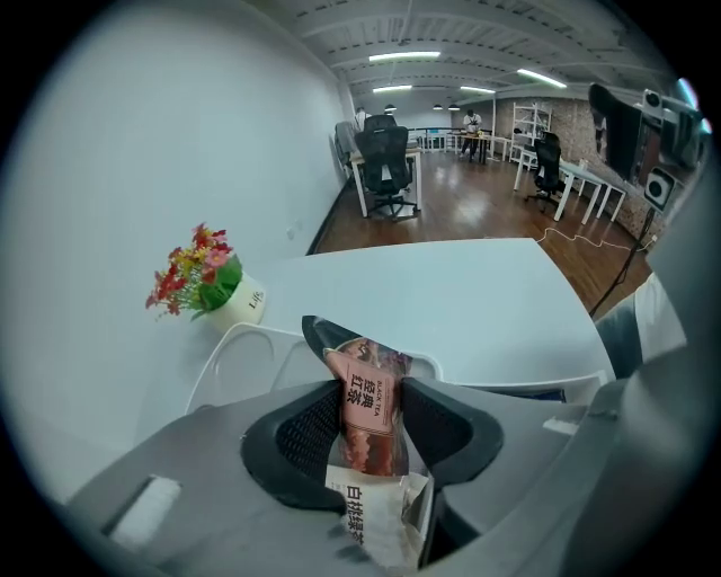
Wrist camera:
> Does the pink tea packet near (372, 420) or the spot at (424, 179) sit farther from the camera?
Out of the pink tea packet near (372, 420) and the spot at (424, 179), the one further from the camera is the spot at (424, 179).
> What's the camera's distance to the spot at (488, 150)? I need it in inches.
The spot at (488, 150) lies at roughly 134 in from the camera.
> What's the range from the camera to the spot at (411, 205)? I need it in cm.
The spot at (411, 205) is at a depth of 206 cm.
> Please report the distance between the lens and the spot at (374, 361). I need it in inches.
The spot at (374, 361) appears at a camera distance of 4 in.
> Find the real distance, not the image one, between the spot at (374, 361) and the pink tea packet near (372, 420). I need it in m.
The pink tea packet near (372, 420) lies at a distance from the spot at (374, 361) of about 0.04 m.
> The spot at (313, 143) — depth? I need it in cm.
The distance from the camera to the spot at (313, 143) is 175 cm.
